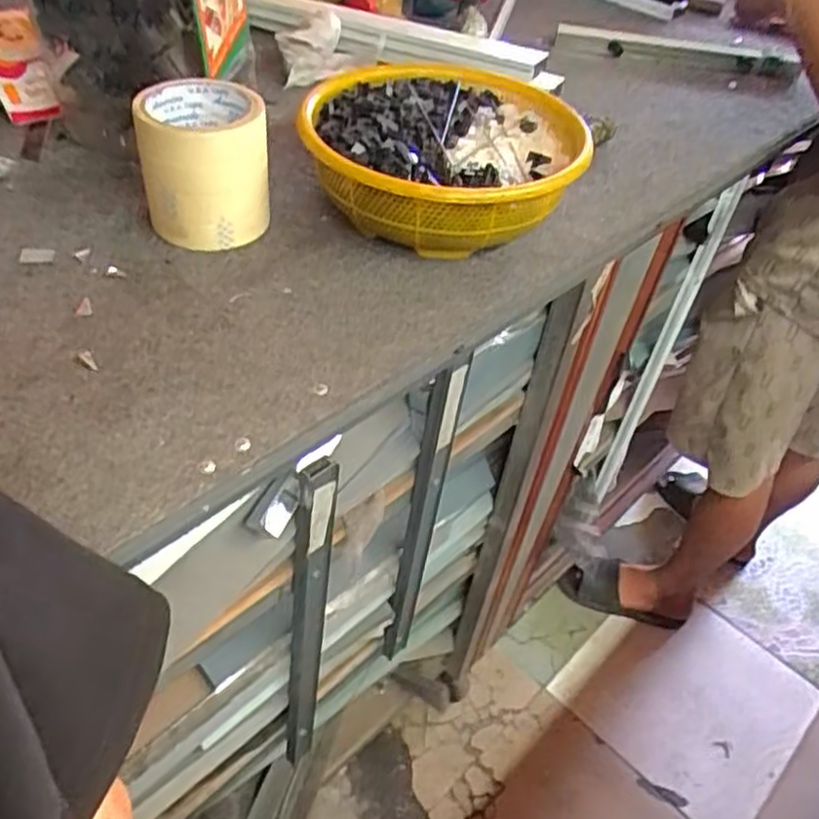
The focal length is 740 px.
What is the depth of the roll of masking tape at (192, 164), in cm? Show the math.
Edge pixels: (203, 78), (203, 252)
Physical size ≈ 13.4 cm
Size in pixels = 252 − 78 = 174 px
Depth = focal length × physical size ÷ size in pixels = 740 × 13.4 ÷ 174 = 57.0 cm
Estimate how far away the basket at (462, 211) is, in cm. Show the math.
Edge pixels: (303, 146), (593, 146)
Physical size ≈ 24.1 cm
Size in pixels = 593 − 303 = 290 px
Depth = focal length × physical size ÷ size in pixels = 740 × 24.1 ÷ 290 = 61.5 cm
